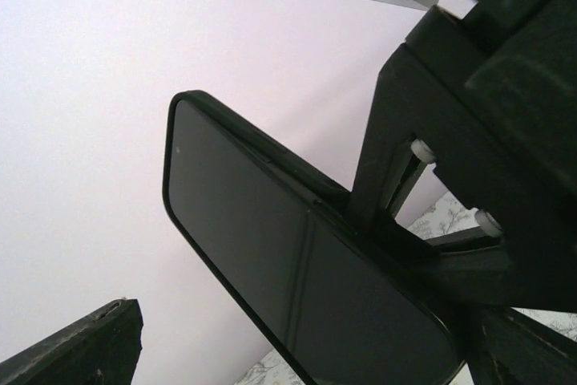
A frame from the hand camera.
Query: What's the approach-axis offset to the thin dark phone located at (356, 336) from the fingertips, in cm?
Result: 1.0 cm
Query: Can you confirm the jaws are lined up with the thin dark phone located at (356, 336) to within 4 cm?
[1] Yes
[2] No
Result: 1
